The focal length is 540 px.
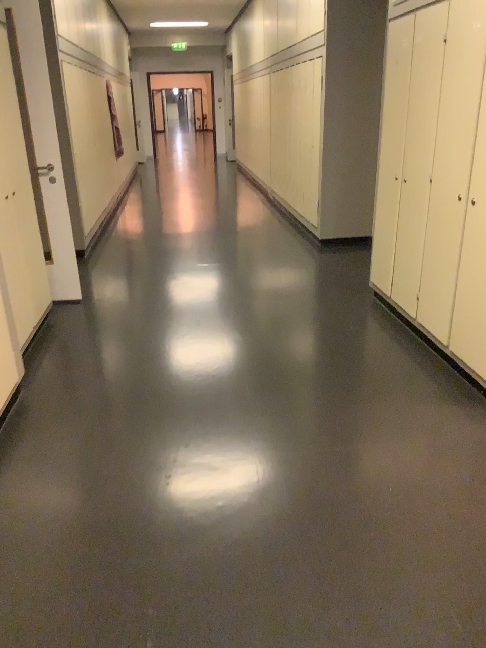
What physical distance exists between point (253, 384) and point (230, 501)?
0.91 metres

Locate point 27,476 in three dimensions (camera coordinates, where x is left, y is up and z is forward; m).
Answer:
(0.87, -0.65, 2.18)

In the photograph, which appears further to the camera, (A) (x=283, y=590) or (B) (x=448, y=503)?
(B) (x=448, y=503)

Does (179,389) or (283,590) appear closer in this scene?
(283,590)

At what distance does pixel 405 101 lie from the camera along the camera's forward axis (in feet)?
10.4

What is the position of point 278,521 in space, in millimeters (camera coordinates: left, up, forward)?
(-129, -726, 1907)

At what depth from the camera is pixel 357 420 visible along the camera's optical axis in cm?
249

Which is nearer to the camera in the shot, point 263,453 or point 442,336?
point 263,453

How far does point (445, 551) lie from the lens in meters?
1.76

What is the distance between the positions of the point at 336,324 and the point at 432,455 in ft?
4.81

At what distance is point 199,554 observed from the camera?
1773 millimetres

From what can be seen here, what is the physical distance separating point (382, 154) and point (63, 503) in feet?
9.06

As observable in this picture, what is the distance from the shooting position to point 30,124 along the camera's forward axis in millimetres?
3492

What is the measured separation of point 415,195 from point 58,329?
243 centimetres

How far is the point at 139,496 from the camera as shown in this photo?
2049 millimetres

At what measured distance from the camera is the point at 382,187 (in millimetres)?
3508

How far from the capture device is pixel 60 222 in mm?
3861

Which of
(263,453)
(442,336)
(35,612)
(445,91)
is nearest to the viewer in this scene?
(35,612)

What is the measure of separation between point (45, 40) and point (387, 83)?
7.32 ft

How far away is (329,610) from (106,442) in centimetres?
122

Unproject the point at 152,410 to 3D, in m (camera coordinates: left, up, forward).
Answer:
(0.44, -0.46, 2.64)

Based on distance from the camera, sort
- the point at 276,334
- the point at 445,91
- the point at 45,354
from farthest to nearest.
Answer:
the point at 276,334, the point at 45,354, the point at 445,91

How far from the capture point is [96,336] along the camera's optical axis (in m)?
3.48
